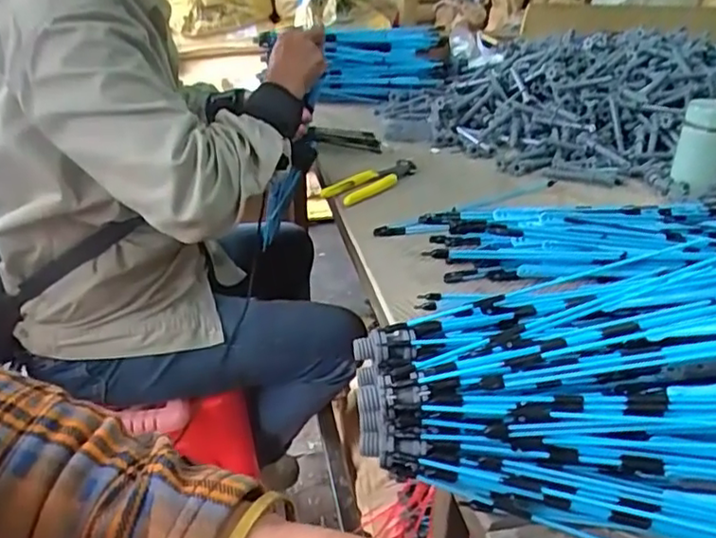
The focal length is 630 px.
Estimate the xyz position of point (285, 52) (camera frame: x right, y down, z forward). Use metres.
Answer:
(-0.092, -0.274, 0.799)

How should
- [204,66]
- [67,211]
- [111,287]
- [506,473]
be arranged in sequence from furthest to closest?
[204,66] → [111,287] → [67,211] → [506,473]

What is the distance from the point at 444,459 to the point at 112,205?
0.53 meters

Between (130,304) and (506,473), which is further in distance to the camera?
(130,304)

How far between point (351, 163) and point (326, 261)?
1448 millimetres

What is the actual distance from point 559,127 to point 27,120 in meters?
0.71

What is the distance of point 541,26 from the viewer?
4.502 ft

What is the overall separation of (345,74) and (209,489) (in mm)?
1034

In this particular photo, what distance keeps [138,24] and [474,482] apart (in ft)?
1.87

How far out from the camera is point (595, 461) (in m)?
0.33

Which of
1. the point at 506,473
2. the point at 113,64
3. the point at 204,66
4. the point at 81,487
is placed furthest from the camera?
the point at 204,66

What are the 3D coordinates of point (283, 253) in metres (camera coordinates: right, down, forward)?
(-0.132, -0.028, 1.126)

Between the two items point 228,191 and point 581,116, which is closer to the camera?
point 228,191

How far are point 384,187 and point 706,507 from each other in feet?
1.80

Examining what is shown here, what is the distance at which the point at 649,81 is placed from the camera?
37.85 inches

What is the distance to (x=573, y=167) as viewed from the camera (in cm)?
87.5

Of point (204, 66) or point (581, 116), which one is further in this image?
point (204, 66)

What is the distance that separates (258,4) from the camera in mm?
2017

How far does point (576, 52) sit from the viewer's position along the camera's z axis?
1.06 m

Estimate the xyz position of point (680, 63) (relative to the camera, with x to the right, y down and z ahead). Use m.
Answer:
(0.486, -0.309, 0.952)

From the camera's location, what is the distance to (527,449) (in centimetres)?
33.5

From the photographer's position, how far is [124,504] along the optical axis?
0.777 feet

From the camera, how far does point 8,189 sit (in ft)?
2.38
